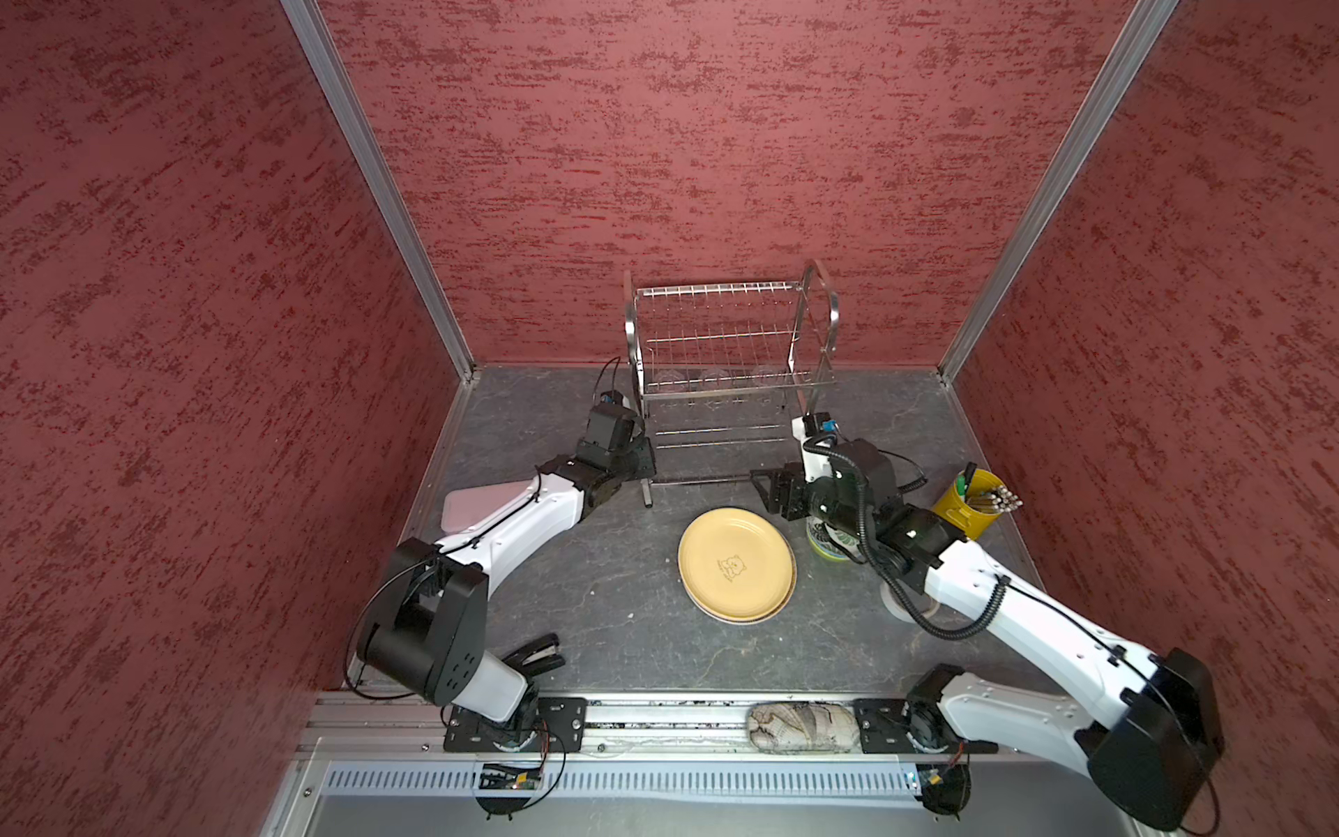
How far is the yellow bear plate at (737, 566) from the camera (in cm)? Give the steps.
Edge pixels: (676, 566), (798, 566)
True size ~ 21.2 cm
Size in the image = 798 - 676 = 122 px
Focal length ~ 500 px
Depth = focal length * true size / size in the image = 500 * 21.2 / 122 = 86.9 cm
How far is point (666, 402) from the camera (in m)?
1.031
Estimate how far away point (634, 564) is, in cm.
92.0
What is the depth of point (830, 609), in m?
0.872
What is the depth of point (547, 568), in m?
0.916
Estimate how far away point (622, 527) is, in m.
0.968
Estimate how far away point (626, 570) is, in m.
0.916
